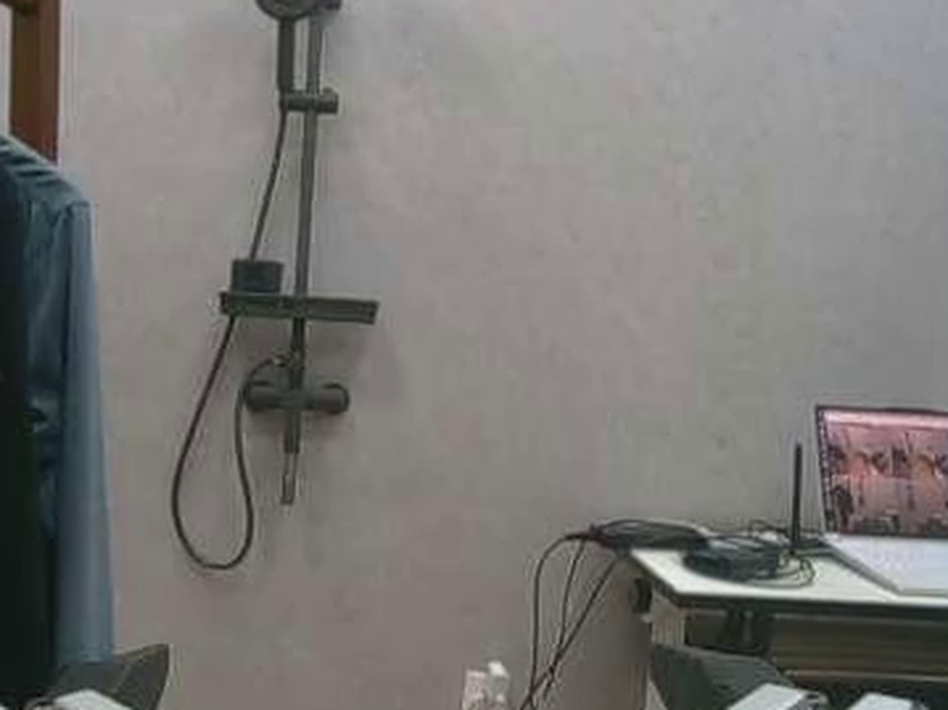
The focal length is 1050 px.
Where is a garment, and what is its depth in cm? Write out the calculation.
Position in the image: (69, 439)
Edges: (14, 140), (113, 632)
Size in the image = √((113 - 14)² + (632 - 140)²) = 502 px
Physical size ≈ 40.4 cm
Depth = focal length × physical size / size in the image = 1050 × 40.4 / 502 = 84.5 cm
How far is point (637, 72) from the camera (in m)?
1.89
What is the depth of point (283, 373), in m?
1.89
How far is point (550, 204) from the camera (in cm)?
191.4
